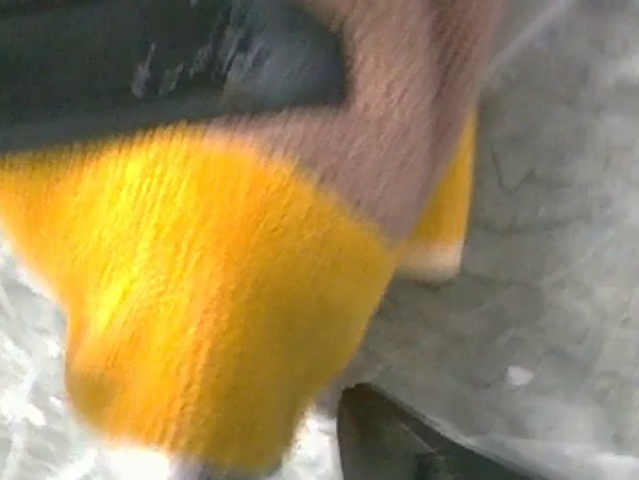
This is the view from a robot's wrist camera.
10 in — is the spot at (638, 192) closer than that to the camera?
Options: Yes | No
Yes
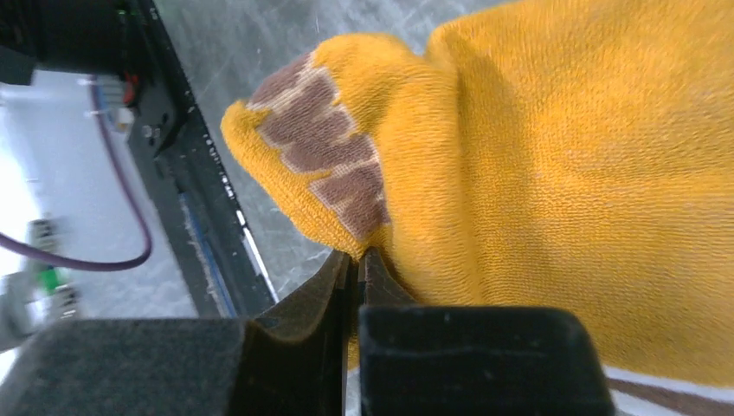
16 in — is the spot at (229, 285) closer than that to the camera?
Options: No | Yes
Yes
